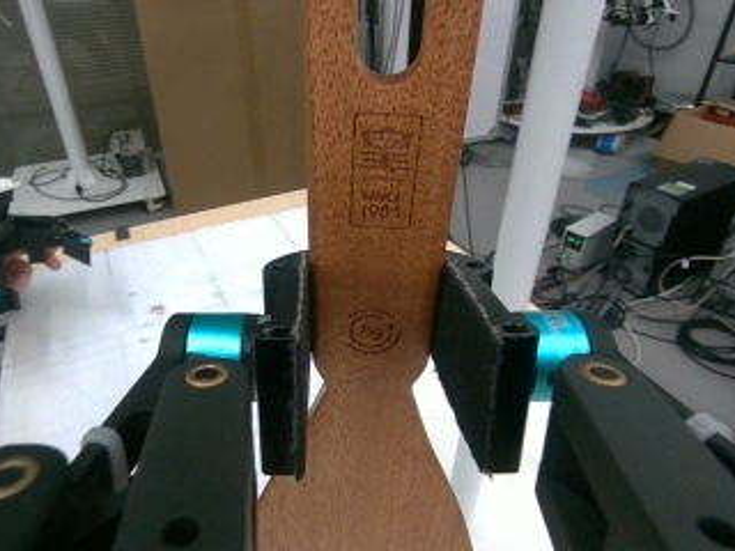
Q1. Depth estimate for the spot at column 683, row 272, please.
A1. 1659 mm

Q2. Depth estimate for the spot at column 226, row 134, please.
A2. 1989 mm

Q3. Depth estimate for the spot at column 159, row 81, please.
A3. 1795 mm

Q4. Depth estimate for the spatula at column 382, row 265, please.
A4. 93 mm

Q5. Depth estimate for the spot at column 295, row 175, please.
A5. 2209 mm

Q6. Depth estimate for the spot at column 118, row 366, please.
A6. 500 mm

